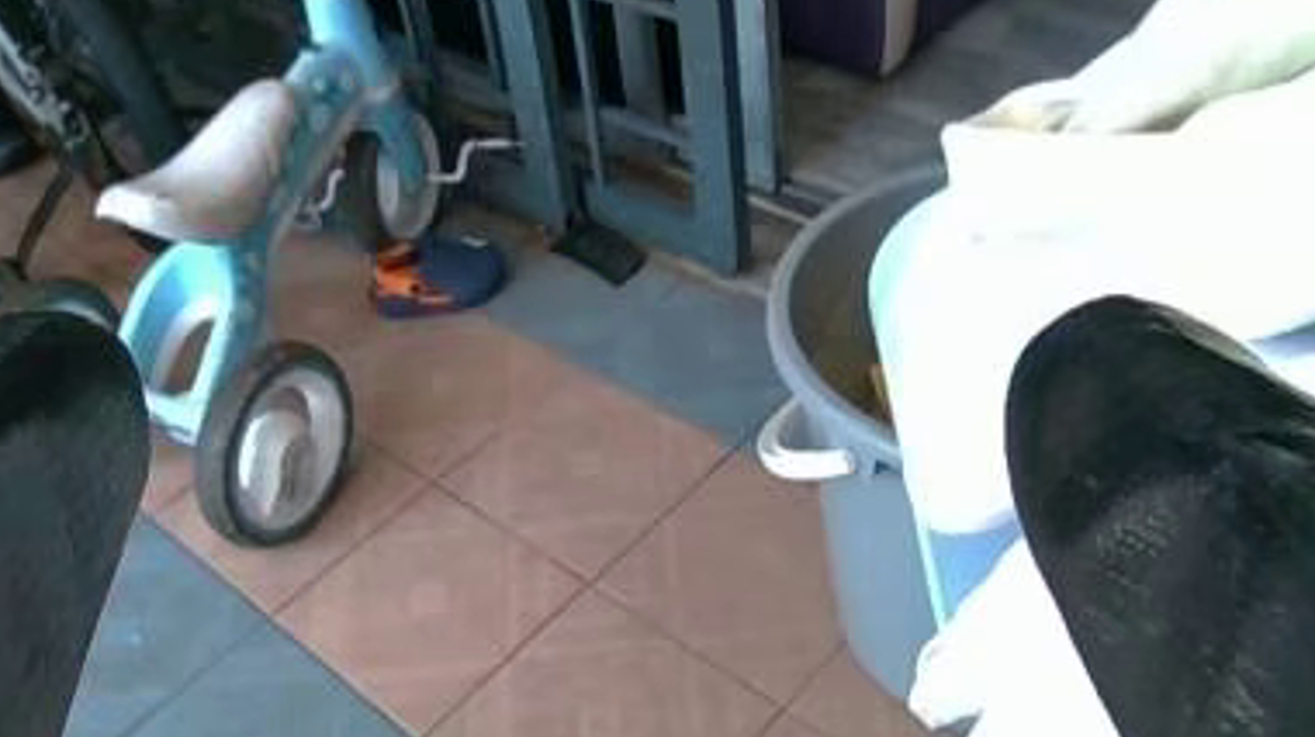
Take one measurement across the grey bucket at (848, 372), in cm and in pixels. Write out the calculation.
Actual span ≈ 31.2 cm
Opposite edges: (846, 637), (850, 198)
Span in pixels = √((850 − 846)² + (637 − 198)²) = 439 px
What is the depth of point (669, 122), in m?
1.279
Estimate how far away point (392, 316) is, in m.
1.350
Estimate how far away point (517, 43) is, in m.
1.294
